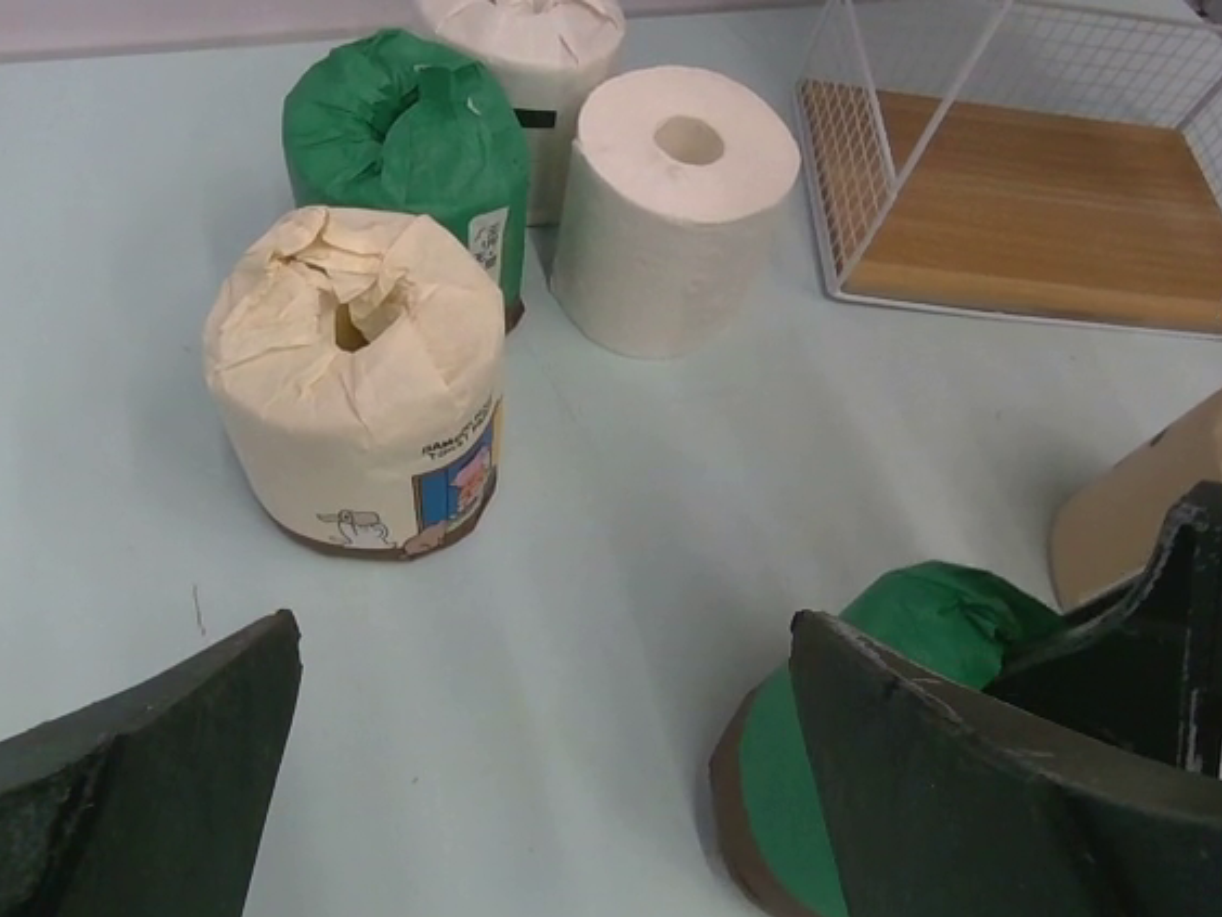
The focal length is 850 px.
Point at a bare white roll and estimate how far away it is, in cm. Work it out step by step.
Pixel: (685, 163)
Edge pixels: (636, 355), (707, 69)
Apparent span = √((707 − 636)² + (355 − 69)²) = 295 px
Physical span ≈ 14.7 cm
Distance from the camera = focal length × physical span / apparent span = 850 × 14.7 / 295 = 42.4 cm
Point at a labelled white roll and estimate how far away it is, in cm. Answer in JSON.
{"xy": [551, 48], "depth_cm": 41.1}
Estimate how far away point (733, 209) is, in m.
0.388
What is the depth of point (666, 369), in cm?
46.9
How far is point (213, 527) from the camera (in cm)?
39.2
